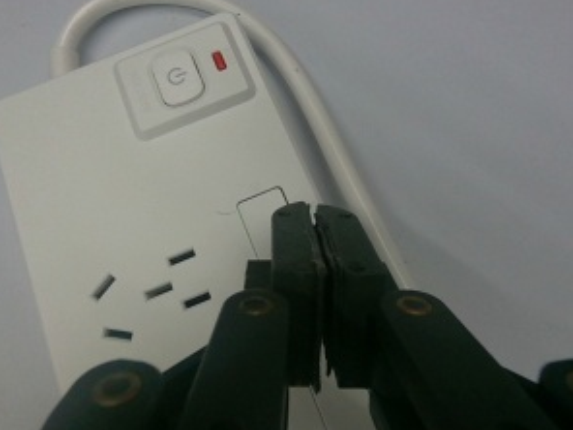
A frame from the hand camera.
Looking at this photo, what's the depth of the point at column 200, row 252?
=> Somewhere near 4.6 in.
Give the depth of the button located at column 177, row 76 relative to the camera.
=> I'd say 5.0 in.
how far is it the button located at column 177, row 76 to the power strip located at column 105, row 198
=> That's roughly 1.7 in.
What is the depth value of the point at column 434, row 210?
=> Maybe 5.6 in.
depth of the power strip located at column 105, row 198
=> 4.8 in or so.
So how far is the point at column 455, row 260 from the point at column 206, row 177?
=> The distance is about 3.3 in.
